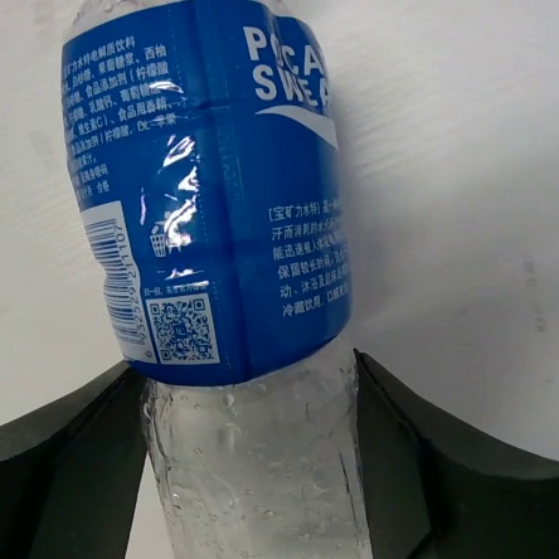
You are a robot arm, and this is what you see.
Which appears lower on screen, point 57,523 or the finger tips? point 57,523
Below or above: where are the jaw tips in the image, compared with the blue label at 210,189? below
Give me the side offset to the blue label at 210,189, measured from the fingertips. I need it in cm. left by 0.6
